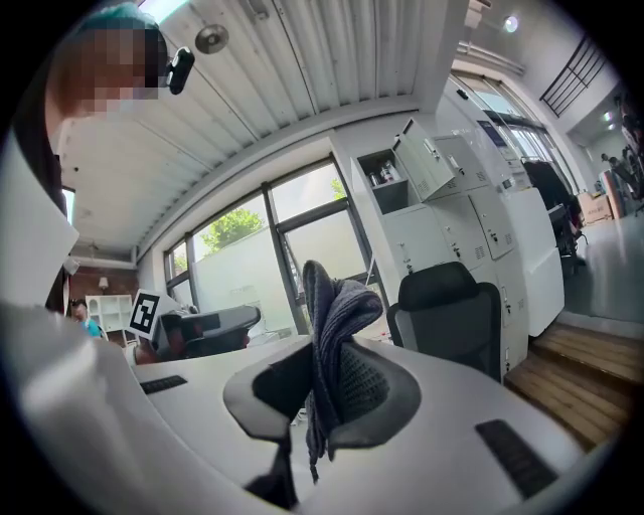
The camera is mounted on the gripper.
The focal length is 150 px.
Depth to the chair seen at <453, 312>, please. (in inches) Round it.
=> about 22 inches
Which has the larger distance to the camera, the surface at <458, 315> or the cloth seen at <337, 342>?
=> the surface at <458, 315>
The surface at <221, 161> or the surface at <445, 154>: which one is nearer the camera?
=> the surface at <445, 154>
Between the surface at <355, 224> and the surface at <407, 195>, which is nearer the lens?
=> the surface at <407, 195>
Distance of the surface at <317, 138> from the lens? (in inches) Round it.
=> about 59 inches
